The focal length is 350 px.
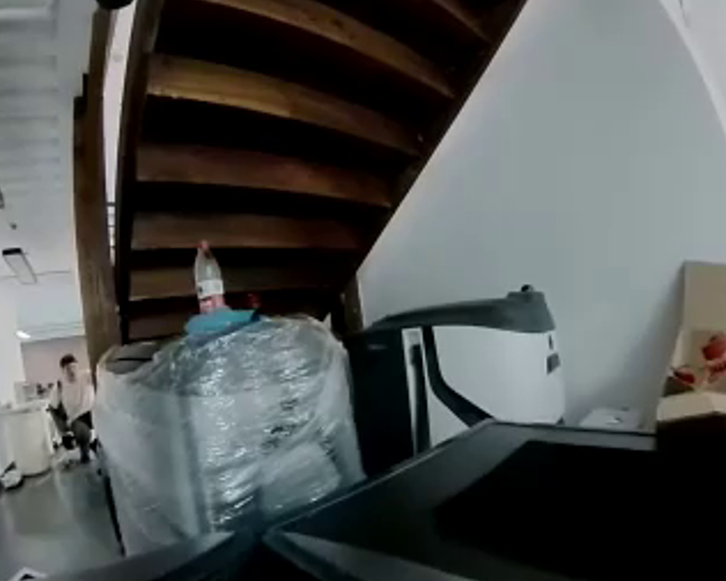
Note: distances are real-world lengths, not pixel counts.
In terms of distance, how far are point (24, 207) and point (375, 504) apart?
3.58 m

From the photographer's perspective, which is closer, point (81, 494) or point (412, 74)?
point (412, 74)

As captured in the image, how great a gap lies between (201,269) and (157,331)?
0.98m

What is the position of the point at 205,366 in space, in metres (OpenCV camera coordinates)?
(-0.270, 0.127, 0.548)

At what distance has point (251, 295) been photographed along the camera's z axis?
5.180 ft

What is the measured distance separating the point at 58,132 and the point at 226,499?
247.1 cm

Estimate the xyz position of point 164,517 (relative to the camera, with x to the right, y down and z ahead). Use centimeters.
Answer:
(-35.6, 42.2, 48.3)

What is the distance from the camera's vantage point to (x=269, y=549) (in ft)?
0.26

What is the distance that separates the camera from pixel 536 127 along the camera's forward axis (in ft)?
4.39

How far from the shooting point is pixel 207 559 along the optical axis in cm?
6.6

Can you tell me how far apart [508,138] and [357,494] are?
1478 mm

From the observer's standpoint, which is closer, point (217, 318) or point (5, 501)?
point (217, 318)

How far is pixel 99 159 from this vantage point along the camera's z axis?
4.049 feet

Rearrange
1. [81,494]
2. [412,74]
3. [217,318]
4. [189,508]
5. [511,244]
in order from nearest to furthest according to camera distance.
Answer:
[189,508] → [217,318] → [412,74] → [511,244] → [81,494]

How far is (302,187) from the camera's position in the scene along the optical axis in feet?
4.59

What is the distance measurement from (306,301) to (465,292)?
91.8 centimetres

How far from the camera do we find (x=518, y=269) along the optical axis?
1442 millimetres

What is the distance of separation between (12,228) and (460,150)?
12.441 ft

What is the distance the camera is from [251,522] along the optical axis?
51.7 cm

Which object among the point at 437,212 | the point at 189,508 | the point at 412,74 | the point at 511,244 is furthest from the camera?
the point at 437,212

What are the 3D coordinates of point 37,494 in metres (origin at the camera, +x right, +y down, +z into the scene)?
(-2.791, 1.722, 1.815)

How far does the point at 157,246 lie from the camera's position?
1179 mm

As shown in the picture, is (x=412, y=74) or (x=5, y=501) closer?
(x=412, y=74)
